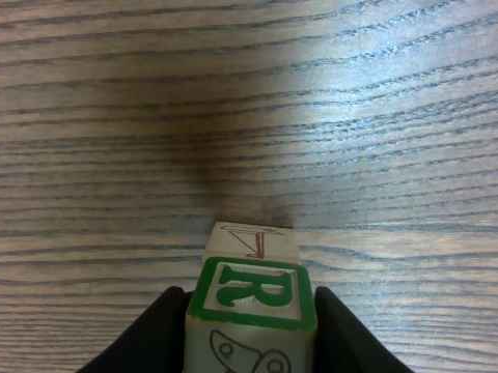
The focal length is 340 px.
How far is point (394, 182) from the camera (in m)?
0.122
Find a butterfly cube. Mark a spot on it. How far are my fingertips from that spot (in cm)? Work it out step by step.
Where the fingertips would meet: at (236, 306), depth ~ 9.5 cm
Butterfly cube: at (251, 319), depth ~ 7.5 cm
Ahead = object depth - fingertip depth = 7.5 - 9.5 = -2.0 cm
Right of the fingertips ~ 0.4 cm
Down from the fingertips ~ -0.4 cm
Straight-line distance = sqrt(ahead**2 + right**2 + down**2) = sqrt((-2.0)**2 + 0.4**2 + (-0.4)**2) = 2.1 cm
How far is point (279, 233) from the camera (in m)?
0.124
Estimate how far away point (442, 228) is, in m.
0.124
